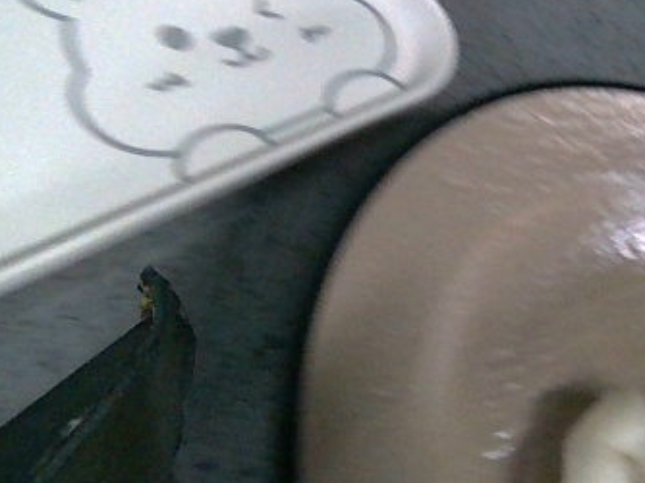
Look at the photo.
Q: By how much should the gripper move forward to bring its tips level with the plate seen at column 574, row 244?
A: Approx. 0.105 m.
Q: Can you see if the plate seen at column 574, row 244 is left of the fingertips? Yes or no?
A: No.
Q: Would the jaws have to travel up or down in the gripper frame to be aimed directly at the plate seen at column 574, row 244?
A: Down.
